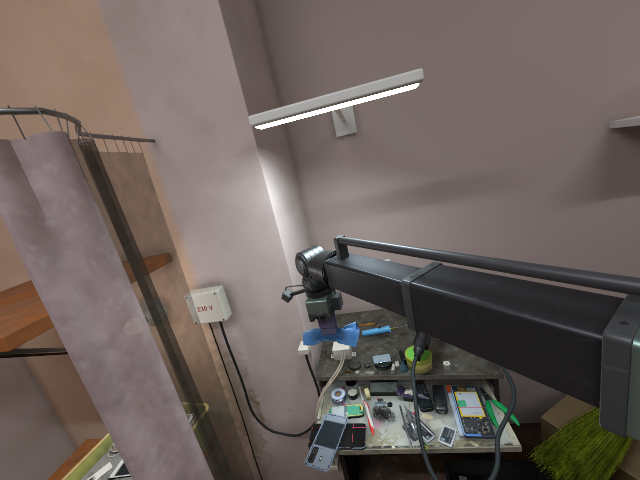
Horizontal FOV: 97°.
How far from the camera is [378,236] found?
1.194 metres

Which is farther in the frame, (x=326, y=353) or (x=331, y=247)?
(x=331, y=247)

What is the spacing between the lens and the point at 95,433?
4.122 feet

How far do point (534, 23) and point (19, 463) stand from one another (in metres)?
2.457

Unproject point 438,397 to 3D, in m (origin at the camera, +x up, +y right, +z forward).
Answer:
(-0.464, 0.349, 0.839)

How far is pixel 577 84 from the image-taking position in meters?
0.948

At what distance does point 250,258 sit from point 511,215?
987mm

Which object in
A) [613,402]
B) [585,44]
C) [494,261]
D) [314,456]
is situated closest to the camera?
[613,402]

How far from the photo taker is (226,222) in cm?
87.4

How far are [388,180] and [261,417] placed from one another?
103.6 cm

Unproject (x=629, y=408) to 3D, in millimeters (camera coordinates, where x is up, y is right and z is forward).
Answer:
(-131, 240, 221)

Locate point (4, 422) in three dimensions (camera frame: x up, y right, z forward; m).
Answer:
(-0.703, -1.216, 1.097)

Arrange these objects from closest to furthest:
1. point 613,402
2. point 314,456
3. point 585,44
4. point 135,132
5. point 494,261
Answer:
point 613,402
point 494,261
point 314,456
point 135,132
point 585,44

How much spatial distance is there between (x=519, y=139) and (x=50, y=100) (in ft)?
4.999

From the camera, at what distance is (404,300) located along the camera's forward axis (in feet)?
1.312

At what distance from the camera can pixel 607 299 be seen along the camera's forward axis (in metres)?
0.267

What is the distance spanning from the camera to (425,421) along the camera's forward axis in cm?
80.0

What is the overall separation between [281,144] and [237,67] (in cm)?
31.5

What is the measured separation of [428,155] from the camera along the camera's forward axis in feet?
3.533

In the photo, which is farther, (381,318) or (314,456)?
(381,318)

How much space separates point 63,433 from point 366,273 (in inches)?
66.05

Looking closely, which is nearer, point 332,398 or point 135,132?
point 135,132

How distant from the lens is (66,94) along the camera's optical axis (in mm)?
832
